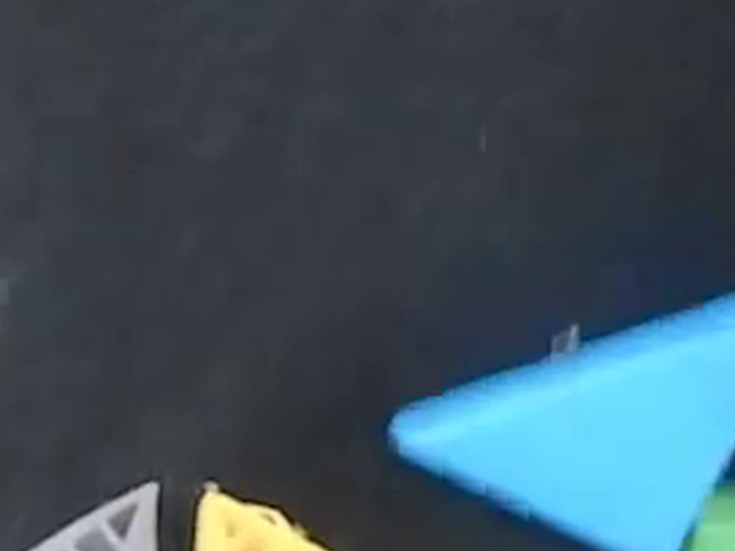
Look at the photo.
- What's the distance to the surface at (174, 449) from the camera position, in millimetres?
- 140 millimetres
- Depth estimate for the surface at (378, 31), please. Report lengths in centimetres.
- 13.3 centimetres
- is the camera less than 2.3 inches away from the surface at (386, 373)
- No
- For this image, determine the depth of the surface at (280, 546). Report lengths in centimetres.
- 11.7 centimetres
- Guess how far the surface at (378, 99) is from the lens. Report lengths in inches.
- 5.3 inches
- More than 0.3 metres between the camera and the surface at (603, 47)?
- No
